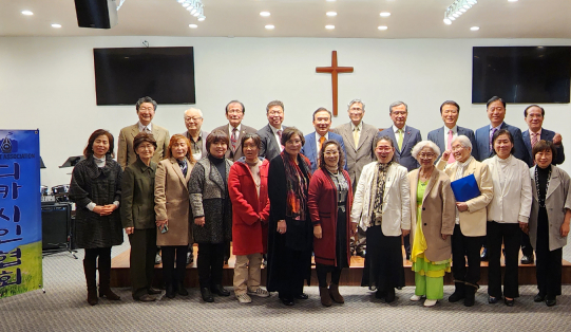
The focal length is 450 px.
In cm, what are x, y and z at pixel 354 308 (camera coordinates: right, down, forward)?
(57, 118, 372)

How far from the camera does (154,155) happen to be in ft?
15.0

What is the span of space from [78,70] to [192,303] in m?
5.53

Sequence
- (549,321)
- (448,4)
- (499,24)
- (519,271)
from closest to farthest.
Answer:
(549,321) → (519,271) → (448,4) → (499,24)

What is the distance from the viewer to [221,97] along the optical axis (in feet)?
25.9

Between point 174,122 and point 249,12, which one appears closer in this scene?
point 249,12

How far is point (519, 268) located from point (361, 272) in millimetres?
1529

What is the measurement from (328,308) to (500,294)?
1.47m

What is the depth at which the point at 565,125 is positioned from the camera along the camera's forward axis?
8086 millimetres

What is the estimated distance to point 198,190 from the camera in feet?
12.5

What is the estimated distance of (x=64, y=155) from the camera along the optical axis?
784cm

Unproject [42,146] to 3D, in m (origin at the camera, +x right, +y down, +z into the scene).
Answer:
(-4.21, -0.34, 7.75)

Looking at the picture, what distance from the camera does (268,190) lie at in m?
3.71

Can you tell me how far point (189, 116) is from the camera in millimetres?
4370

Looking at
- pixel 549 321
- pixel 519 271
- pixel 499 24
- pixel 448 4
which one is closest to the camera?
pixel 549 321

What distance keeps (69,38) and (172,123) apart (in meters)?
2.24

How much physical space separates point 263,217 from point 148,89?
4860 mm

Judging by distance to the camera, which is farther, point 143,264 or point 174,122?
point 174,122

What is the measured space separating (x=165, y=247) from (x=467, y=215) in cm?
258

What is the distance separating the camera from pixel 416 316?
11.5 feet

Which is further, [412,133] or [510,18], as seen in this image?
[510,18]

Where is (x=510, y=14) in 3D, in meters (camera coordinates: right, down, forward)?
(3.19, -2.15, 6.30)

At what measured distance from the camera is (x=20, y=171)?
3988 mm
